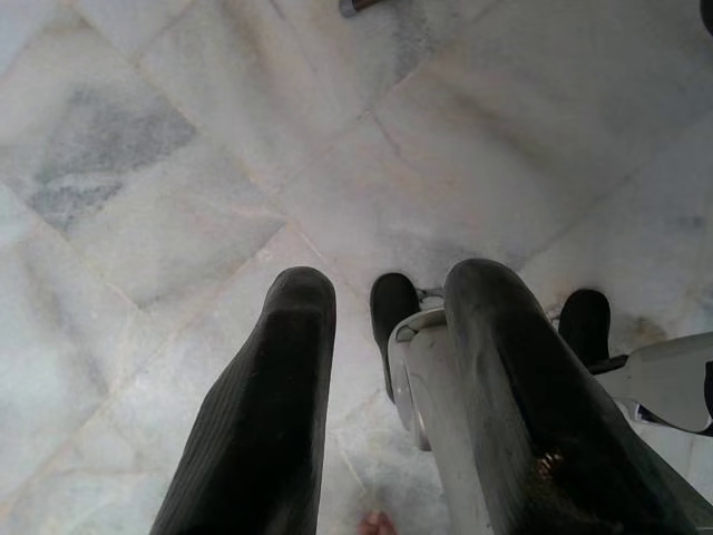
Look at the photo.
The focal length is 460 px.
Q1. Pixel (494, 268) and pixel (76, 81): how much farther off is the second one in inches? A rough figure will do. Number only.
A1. 21

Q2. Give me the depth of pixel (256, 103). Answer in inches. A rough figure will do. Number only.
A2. 25

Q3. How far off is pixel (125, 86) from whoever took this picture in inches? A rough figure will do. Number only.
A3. 25

